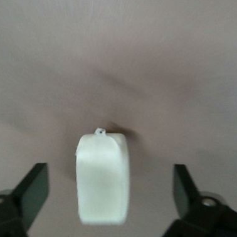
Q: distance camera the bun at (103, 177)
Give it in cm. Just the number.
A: 16.7
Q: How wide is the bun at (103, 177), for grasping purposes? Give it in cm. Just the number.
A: 3.7
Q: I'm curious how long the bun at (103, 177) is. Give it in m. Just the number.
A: 0.068
